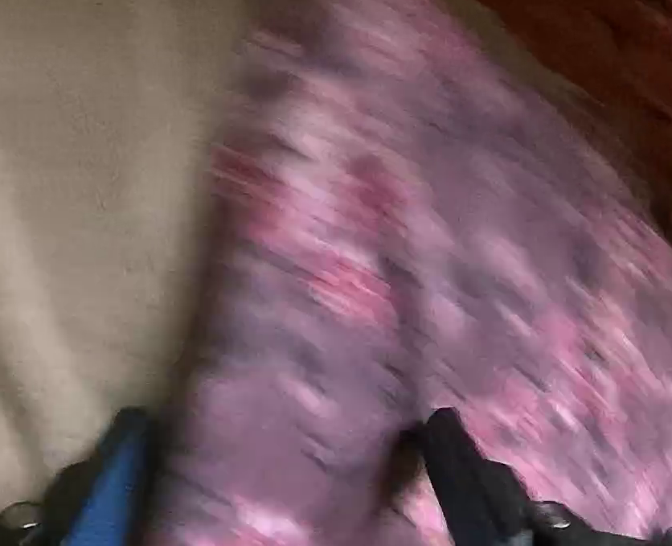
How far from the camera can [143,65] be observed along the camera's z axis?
113mm

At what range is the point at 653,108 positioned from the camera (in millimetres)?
315

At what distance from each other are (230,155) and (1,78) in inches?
2.49

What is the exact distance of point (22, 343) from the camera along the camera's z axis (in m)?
0.09

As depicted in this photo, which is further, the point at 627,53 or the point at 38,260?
the point at 627,53

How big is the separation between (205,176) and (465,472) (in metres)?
0.09

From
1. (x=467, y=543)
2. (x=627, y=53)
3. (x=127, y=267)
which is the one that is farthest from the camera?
(x=627, y=53)

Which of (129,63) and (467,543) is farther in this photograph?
(129,63)

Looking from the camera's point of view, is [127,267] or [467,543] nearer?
[467,543]

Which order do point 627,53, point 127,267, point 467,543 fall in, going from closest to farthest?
1. point 467,543
2. point 127,267
3. point 627,53

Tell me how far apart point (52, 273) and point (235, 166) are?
0.05 m

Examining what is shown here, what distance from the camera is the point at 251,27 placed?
0.13m

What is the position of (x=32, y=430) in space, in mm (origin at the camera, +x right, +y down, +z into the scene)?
(-68, 35, 92)

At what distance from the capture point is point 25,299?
0.10 m

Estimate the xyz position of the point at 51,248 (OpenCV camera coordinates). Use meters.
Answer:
(-0.064, -0.006, 0.099)

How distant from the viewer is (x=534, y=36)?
11.57 inches

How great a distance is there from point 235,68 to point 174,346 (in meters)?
0.08

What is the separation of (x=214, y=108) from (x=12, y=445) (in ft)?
0.32

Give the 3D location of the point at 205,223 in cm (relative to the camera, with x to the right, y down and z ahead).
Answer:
(-3.2, -1.2, 12.0)

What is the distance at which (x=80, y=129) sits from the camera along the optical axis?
0.341 feet

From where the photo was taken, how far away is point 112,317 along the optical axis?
10.6 cm

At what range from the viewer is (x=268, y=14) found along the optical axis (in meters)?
0.13
